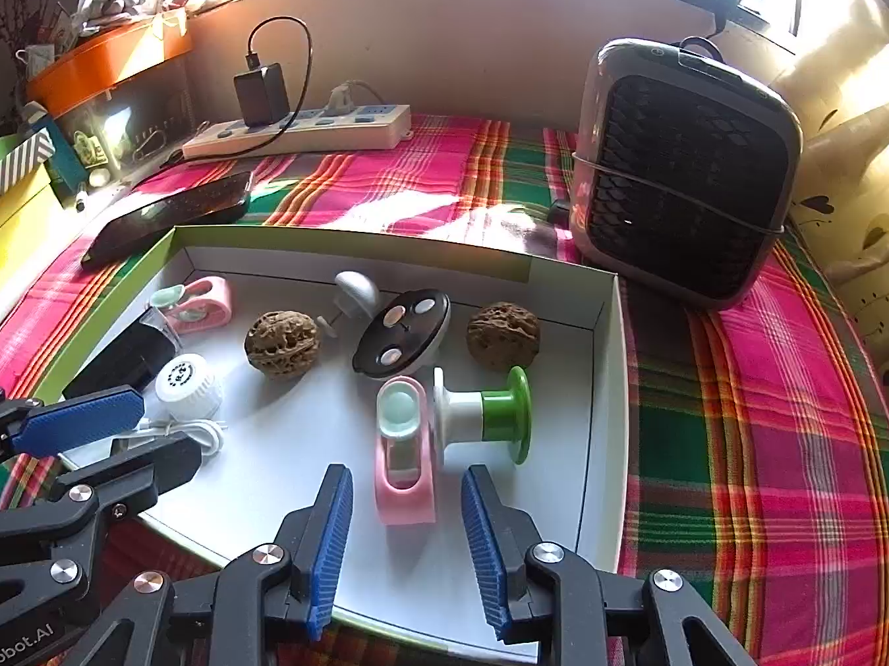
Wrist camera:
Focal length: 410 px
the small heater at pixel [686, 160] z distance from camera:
5 in.
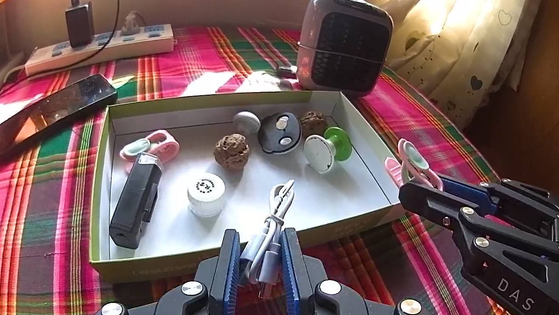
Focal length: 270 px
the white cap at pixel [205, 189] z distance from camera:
7 in.
